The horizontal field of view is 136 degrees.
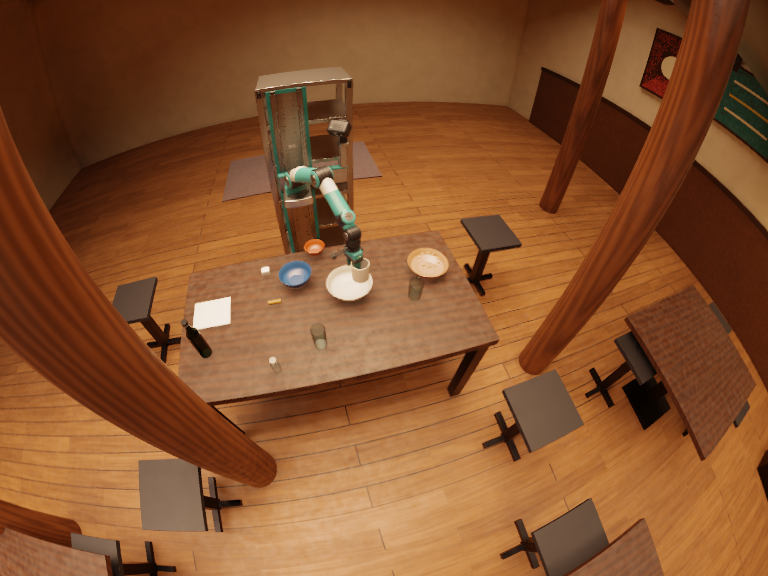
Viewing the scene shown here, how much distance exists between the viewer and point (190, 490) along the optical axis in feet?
3.571

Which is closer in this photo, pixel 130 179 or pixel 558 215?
pixel 558 215

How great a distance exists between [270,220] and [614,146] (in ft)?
17.568

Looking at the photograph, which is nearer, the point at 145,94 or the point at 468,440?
the point at 468,440

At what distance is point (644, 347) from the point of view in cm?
156.3

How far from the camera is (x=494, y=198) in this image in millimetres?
3737

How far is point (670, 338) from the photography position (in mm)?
1581

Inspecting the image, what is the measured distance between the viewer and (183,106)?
15.489 feet

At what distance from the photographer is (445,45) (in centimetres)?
523.2

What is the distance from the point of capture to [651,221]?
3.582 feet

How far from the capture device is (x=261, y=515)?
5.007ft

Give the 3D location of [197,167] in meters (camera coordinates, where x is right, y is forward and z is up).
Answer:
(-2.806, 4.096, 1.813)

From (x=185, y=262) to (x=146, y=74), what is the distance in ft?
14.887

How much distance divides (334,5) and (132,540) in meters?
7.367

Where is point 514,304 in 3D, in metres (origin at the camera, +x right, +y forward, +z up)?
(1.137, 2.672, -0.144)

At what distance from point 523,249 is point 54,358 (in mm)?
3508

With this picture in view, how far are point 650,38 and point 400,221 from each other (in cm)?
492.2

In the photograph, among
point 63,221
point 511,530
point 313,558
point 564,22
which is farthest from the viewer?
point 564,22

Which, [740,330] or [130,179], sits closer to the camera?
[740,330]

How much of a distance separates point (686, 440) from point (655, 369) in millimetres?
1327

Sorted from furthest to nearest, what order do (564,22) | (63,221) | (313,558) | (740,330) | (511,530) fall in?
(564,22) > (63,221) > (740,330) > (511,530) > (313,558)

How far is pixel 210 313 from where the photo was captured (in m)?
1.556

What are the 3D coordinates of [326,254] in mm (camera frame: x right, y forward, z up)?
(-338, 1879, 197)
